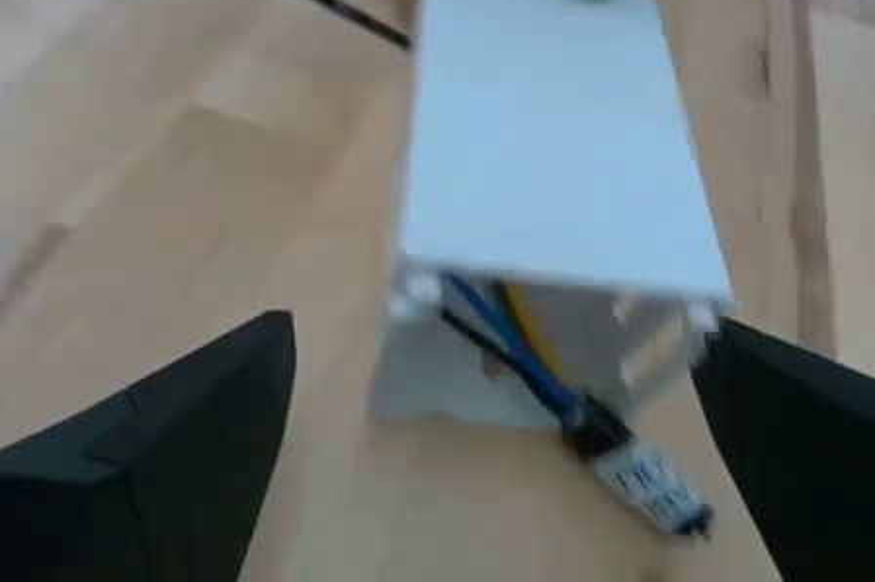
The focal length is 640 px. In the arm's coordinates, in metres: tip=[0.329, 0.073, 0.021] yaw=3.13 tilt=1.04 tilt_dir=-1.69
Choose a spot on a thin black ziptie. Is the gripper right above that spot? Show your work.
Thin black ziptie: at (340, 6)
Where the gripper would land: (501, 346)
Error right in the picture ≈ -0.041 m
Error up in the picture ≈ 0.132 m
Picture right, in the arm's axes = (cos(yaw), sin(yaw)) = (cos(3.13), sin(3.13)) = (-1.000, 0.012)
Picture up, in the arm's axes = (-sin(yaw), cos(yaw)) = (-0.012, -1.000)
Move = error right · picture right + error up · picture up = -0.041 · (-1.000, 0.012) + 0.132 · (-0.012, -1.000) = (0.039, -0.132) m
Goal = tip + move = (0.329, 0.073) + (0.039, -0.132) = (0.368, -0.059) m
Distance to move = √(0.039² + (-0.132)²) = 0.138 m
Lined up (within 0.02 m)? 0.138 ≥ 0.02, so no
